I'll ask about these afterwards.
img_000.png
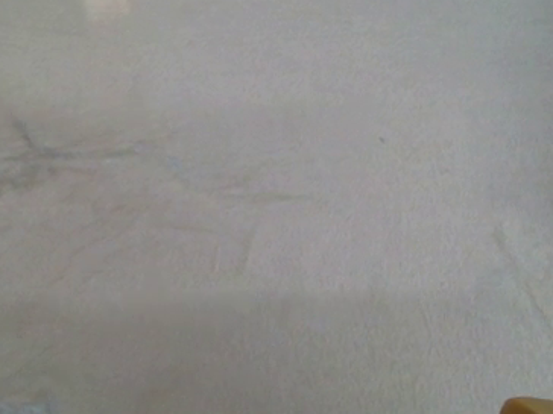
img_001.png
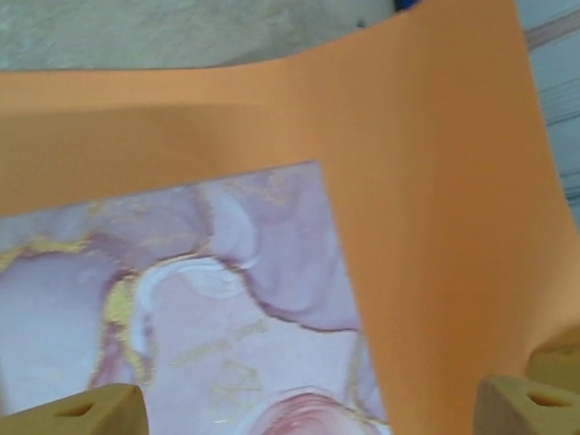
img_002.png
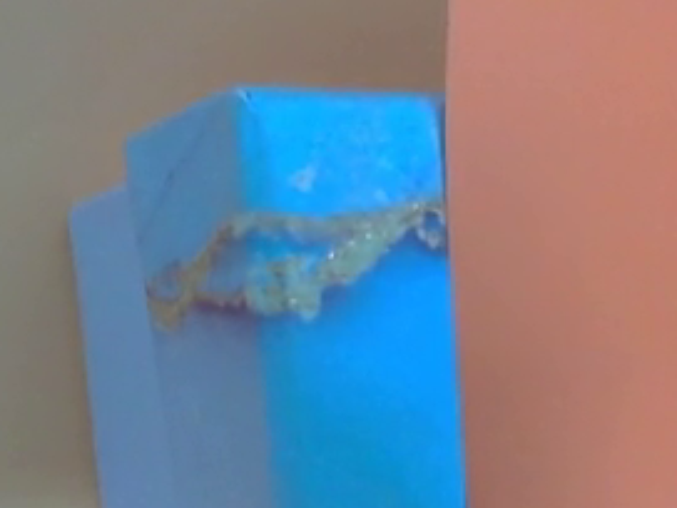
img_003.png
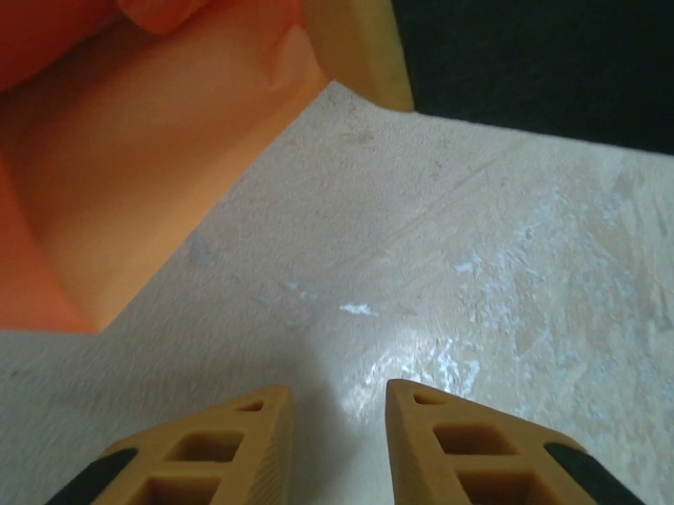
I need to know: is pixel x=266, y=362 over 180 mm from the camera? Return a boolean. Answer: False
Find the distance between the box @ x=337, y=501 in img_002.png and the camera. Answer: 73 mm.
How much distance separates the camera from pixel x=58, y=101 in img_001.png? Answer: 237 mm.
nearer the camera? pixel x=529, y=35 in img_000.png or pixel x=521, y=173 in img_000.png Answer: Pixel x=521, y=173 in img_000.png.
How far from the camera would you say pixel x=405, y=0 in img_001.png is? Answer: 431 mm.
